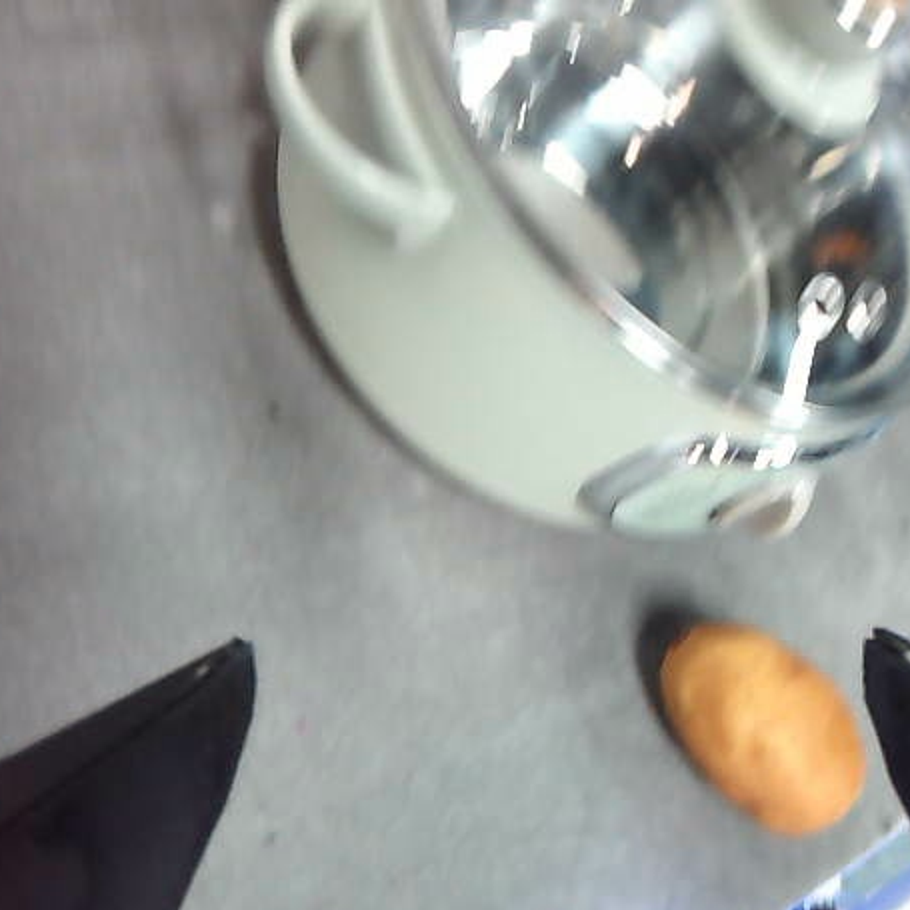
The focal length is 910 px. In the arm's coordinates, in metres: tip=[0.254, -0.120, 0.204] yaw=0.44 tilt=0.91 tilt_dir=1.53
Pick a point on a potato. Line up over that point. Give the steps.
Potato: at (765, 727)
Spot straight below the gripper: (244, 790)
Gap right in the image ~ 0.189 m
Gap up in the image ~ 0.027 m
Image right, in the arm's axes = (cos(yaw), sin(yaw)) = (cos(0.44), sin(0.44)) = (0.905, 0.426)
Image up, in the arm's axes = (-sin(yaw), cos(yaw)) = (-0.426, 0.905)
Move = gap right * image right + gap up * image up = 0.189 * (0.905, 0.426) + 0.027 * (-0.426, 0.905) = (0.160, 0.105) m
New position = tip + move = (0.254, -0.120) + (0.160, 0.105) = (0.414, -0.015) m
Distance to move = sqrt(0.160**2 + 0.105**2) = 0.191 m
Lined up before the move (within 0.02 m)? 0.191 >= 0.02, so no
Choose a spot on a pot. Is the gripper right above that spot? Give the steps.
Pot: at (489, 383)
Spot straight below the gripper: (244, 790)
Gap right in the image ~ 0.037 m
Gap up in the image ~ 0.112 m
Image right, in the arm's axes = (cos(yaw), sin(yaw)) = (cos(0.44), sin(0.44)) = (0.905, 0.426)
Image up, in the arm's axes = (-sin(yaw), cos(yaw)) = (-0.426, 0.905)
Move = gap right * image right + gap up * image up = 0.037 * (0.905, 0.426) + 0.112 * (-0.426, 0.905) = (-0.014, 0.117) m
New position = tip + move = (0.254, -0.120) + (-0.014, 0.117) = (0.240, -0.003) m
Distance to move = sqrt((-0.014)**2 + 0.117**2) = 0.118 m
Lined up (within 0.02 m)? 0.118 >= 0.02, so no
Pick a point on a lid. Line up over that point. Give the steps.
Lid: at (707, 181)
Spot straight below the gripper: (244, 790)
Gap right in the image ~ 0.164 m
Gap up in the image ~ 0.276 m
Image right, in the arm's axes = (cos(yaw), sin(yaw)) = (cos(0.44), sin(0.44)) = (0.905, 0.426)
Image up, in the arm's axes = (-sin(yaw), cos(yaw)) = (-0.426, 0.905)
Move = gap right * image right + gap up * image up = 0.164 * (0.905, 0.426) + 0.276 * (-0.426, 0.905) = (0.031, 0.320) m
New position = tip + move = (0.254, -0.120) + (0.031, 0.320) = (0.285, 0.200) m
Distance to move = sqrt(0.031**2 + 0.320**2) = 0.321 m
Lined up before the move (within 0.02 m)? 0.321 >= 0.02, so no
